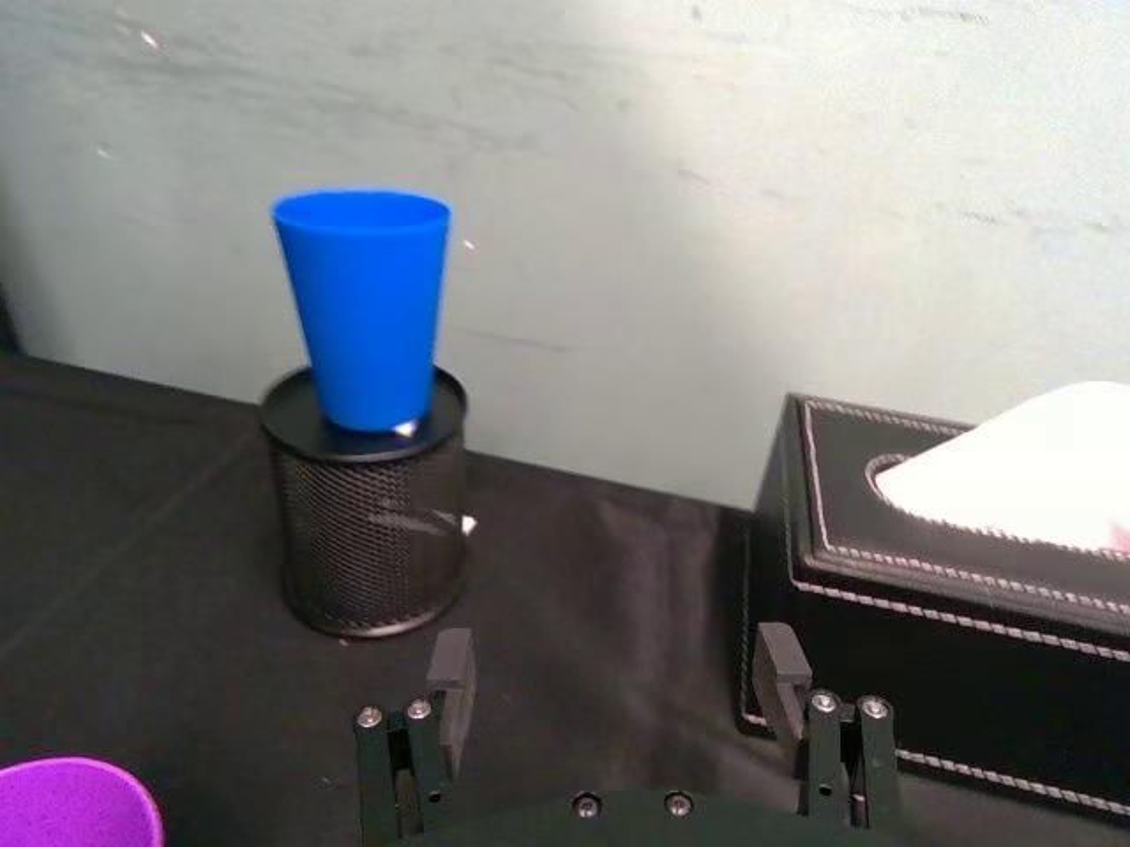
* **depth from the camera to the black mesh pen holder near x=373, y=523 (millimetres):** 271
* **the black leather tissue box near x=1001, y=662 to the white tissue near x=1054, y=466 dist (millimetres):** 77
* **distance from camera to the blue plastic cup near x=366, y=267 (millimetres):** 230
